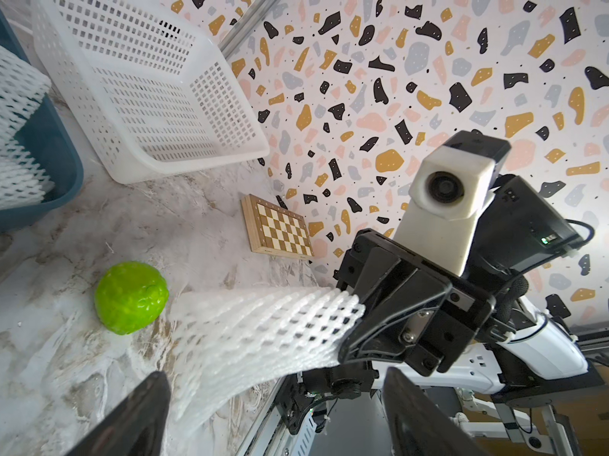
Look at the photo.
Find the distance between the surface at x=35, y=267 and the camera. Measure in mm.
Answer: around 225 millimetres
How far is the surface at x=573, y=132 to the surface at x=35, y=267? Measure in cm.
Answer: around 91.2 centimetres
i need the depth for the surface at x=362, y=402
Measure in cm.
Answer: around 69.2 centimetres
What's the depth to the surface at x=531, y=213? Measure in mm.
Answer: around 211 millimetres
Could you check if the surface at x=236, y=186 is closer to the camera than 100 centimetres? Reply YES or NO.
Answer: YES
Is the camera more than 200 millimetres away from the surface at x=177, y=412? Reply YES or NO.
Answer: NO
